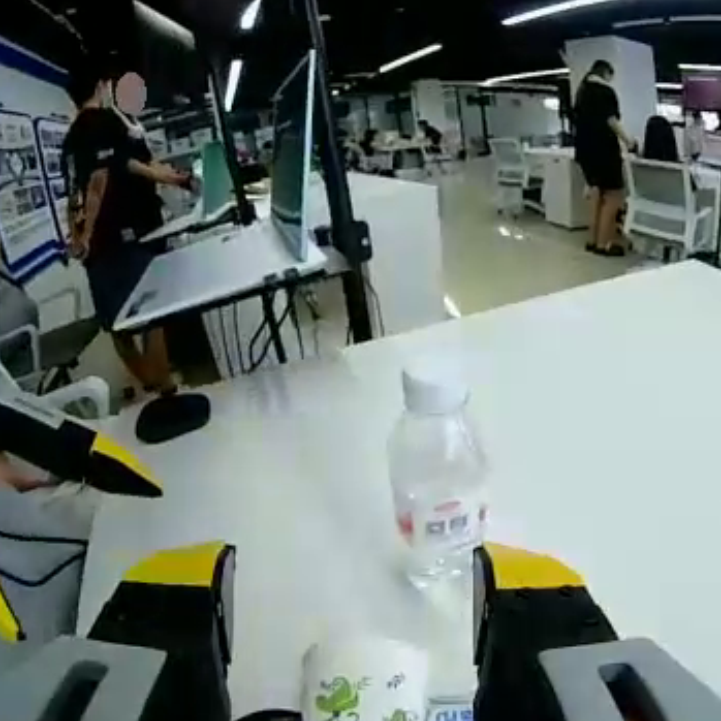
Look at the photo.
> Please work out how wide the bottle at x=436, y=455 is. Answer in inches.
approx. 2.1 inches
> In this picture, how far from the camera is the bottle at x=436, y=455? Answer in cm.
approx. 21.5 centimeters
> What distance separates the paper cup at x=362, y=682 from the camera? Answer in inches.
approx. 6.5 inches
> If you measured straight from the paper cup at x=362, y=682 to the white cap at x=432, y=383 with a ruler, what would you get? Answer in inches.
approx. 5.9 inches
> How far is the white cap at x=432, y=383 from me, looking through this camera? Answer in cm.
approx. 20.0 centimeters
